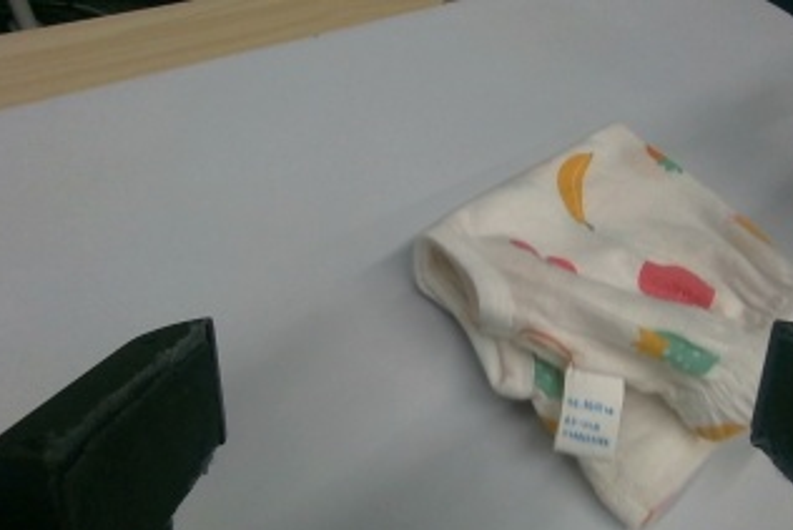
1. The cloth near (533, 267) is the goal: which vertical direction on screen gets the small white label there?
Up
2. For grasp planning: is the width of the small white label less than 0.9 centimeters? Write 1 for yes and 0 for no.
0
